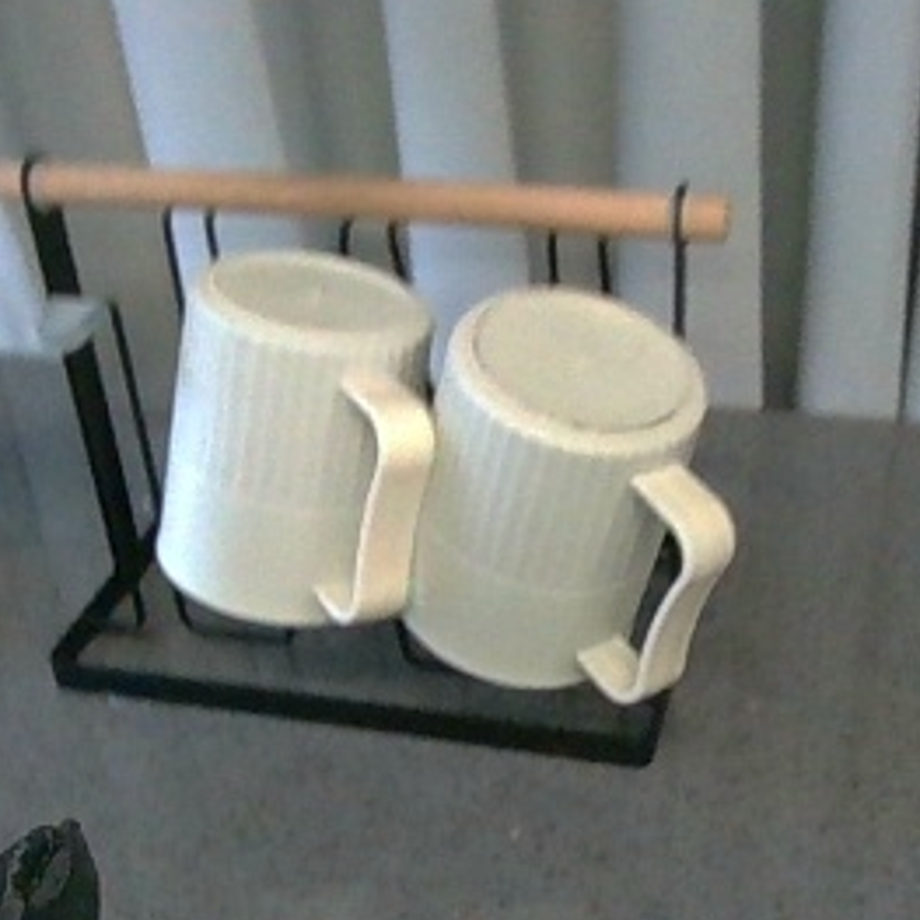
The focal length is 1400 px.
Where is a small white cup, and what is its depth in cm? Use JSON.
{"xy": [302, 418], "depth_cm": 40.8}
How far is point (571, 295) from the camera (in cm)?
41.7
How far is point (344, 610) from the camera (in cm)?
43.0
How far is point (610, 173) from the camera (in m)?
0.629
